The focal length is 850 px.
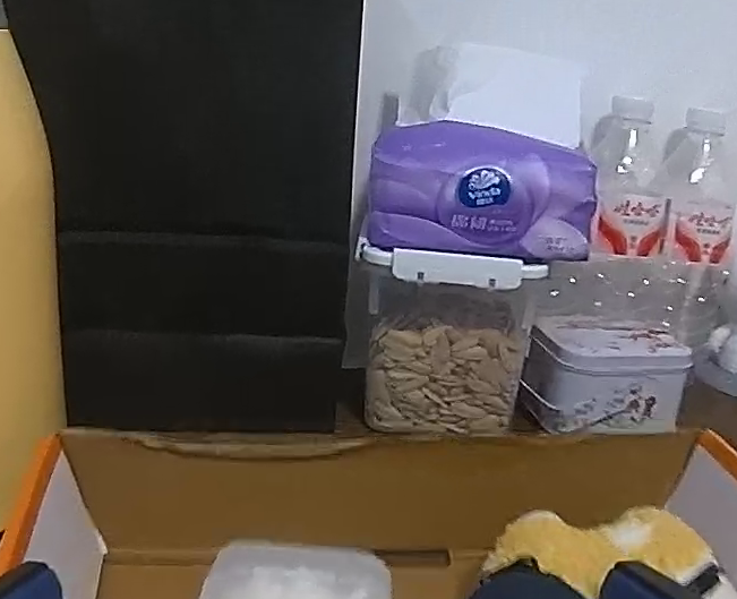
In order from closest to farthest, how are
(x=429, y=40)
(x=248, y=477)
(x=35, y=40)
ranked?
(x=248, y=477) < (x=35, y=40) < (x=429, y=40)

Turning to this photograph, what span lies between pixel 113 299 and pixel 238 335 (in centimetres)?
8.1

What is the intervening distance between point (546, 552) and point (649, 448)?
10.8 centimetres

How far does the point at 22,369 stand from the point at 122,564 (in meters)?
0.108

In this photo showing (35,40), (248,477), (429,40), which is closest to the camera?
(248,477)

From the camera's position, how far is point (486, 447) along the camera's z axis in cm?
39.6

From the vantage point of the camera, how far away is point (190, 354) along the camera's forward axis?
521 millimetres

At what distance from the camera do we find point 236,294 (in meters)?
0.516

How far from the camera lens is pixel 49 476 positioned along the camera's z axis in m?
0.331

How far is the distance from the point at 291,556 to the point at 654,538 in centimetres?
16.1

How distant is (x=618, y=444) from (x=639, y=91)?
338 millimetres

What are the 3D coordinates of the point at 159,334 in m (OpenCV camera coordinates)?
(-0.130, 0.021, 0.517)

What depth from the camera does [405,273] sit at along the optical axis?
1.644ft

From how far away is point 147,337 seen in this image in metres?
0.515

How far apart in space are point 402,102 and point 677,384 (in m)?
0.281

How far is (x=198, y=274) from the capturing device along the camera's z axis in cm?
51.0

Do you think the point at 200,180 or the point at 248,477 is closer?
the point at 248,477

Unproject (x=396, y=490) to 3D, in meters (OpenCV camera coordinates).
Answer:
(0.014, 0.090, 0.395)

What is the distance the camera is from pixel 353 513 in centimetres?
39.5

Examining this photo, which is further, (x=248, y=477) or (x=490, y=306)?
(x=490, y=306)

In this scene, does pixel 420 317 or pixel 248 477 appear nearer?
pixel 248 477

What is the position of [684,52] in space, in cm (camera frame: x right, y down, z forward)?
(25.4, -20.1, 62.9)

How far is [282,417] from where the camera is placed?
538 millimetres
